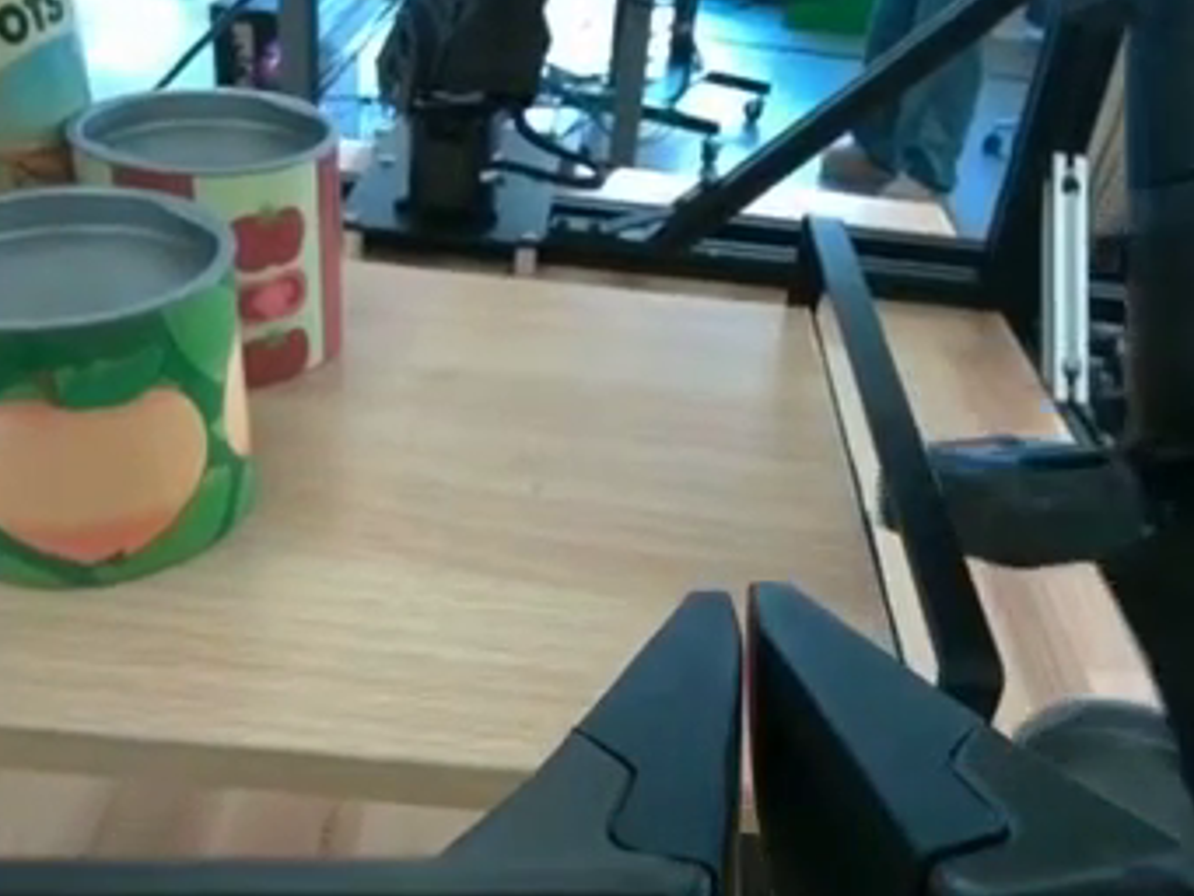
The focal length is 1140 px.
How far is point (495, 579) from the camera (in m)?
0.250
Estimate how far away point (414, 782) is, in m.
0.202
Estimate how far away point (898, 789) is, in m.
0.066
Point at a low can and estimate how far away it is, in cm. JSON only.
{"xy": [47, 288], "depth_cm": 21.5}
